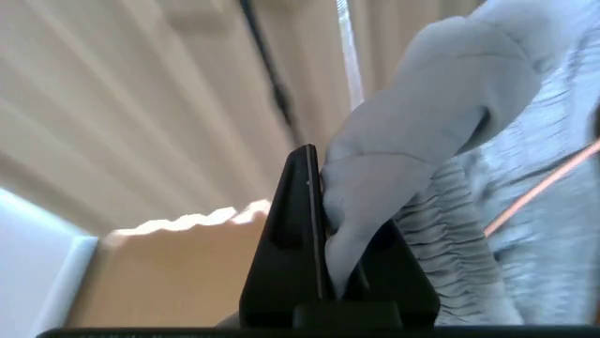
Question: What depth does the camera see the spot at pixel 44,157 at?
(A) 25.3 inches
(B) 43.4 inches
(C) 14.8 inches
Answer: B

Question: Camera distance of the spot at pixel 200,31?
(A) 28.9 inches
(B) 18.0 inches
Answer: A

Question: Give me the difference in range between the spot at pixel 161,182 and the spot at pixel 182,94, the first being farther.
(A) 56.4 inches
(B) 27.3 inches
(C) 13.2 inches
Answer: C

Question: Please report the distance between the lens and the spot at pixel 178,302.
(A) 32.9 inches
(B) 53.5 inches
Answer: B

Question: Distance between the spot at pixel 178,302 and the spot at pixel 182,94 please
(A) 17.3 inches
(B) 8.0 inches
(C) 37.4 inches
Answer: C

Question: Tell me which of the spot at pixel 127,142 and the spot at pixel 60,220 is more distant from the lens.
(A) the spot at pixel 60,220
(B) the spot at pixel 127,142
Answer: A

